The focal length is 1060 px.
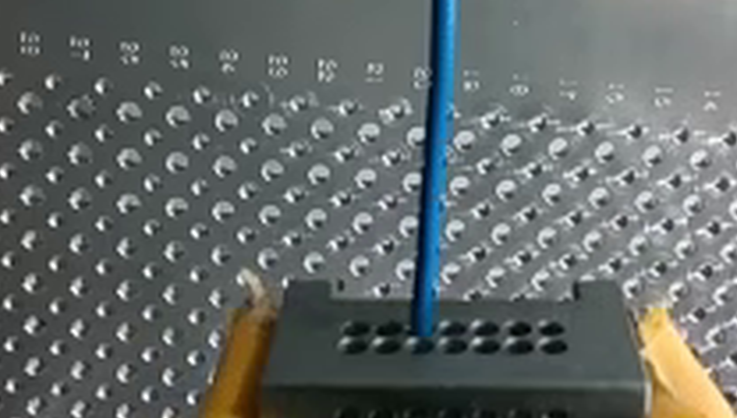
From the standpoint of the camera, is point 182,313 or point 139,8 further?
point 182,313

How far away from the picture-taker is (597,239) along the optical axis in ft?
1.50

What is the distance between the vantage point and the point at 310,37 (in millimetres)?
433

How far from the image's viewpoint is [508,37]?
0.43m

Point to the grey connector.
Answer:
(455, 366)

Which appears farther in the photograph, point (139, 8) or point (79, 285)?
point (79, 285)

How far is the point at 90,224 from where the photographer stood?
464 mm

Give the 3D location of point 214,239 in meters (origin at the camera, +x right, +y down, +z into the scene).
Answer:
(-0.066, 0.013, 0.463)

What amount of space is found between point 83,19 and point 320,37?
95mm

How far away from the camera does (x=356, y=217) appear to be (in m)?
0.46

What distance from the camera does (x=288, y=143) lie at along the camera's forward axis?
1.472 ft

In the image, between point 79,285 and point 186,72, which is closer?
point 186,72

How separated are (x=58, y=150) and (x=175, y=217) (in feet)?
0.18

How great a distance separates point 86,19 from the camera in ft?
1.43

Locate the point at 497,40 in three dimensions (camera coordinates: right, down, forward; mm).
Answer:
(53, -68, 430)

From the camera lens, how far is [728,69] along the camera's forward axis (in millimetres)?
428

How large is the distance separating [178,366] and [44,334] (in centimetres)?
6.0

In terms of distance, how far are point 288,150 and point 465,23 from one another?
0.09 metres
